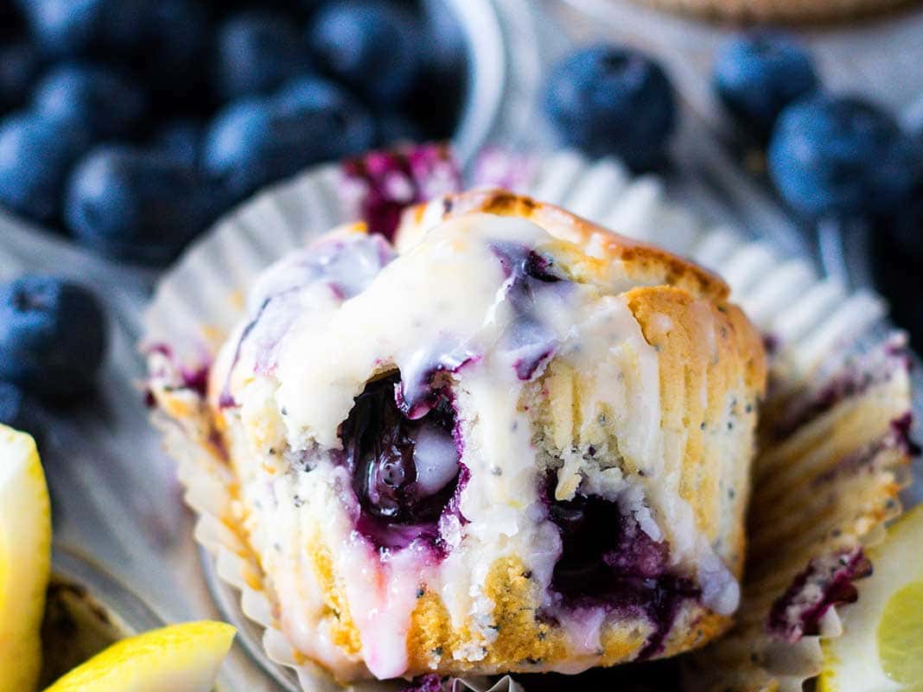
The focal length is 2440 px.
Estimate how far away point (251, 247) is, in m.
0.30
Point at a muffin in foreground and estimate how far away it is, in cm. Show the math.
Position in the image: (488, 444)
Endpoints: (157, 403), (750, 463)
Span in the image = √((750 - 157)² + (463 - 403)²) = 596 px
True span ≈ 6.1 cm
Distance = focal length × true span / span in the image = 2440 × 6.1 / 596 = 25.0 cm
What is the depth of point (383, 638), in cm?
25.1
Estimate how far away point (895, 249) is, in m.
0.33
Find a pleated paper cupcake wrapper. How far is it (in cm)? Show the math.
Position in the image: (787, 511)
Endpoints: (153, 356), (874, 536)
Span in the image = √((874 - 153)² + (536 - 356)²) = 743 px
True span ≈ 8.4 cm
Distance = focal length × true span / span in the image = 2440 × 8.4 / 743 = 27.6 cm
